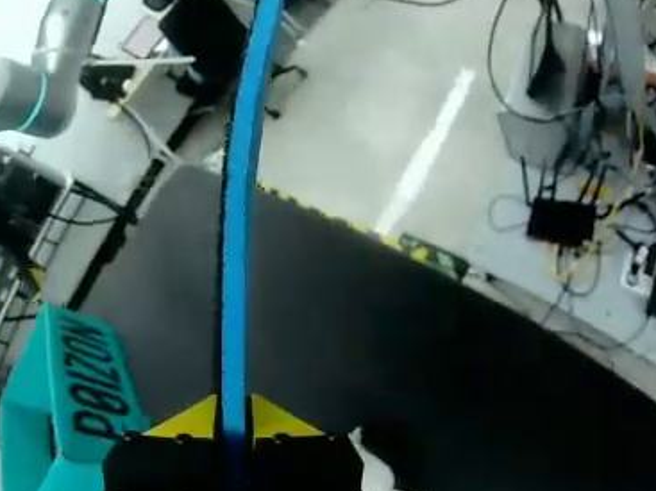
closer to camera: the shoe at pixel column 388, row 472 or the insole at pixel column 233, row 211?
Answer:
the insole
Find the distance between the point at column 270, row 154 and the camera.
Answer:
~2.07 m
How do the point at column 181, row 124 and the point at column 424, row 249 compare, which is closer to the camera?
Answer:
the point at column 424, row 249
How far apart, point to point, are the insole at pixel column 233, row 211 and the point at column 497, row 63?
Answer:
~1.71 m
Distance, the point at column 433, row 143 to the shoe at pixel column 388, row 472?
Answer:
~1.37 m
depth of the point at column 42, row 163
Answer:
~2.24 m
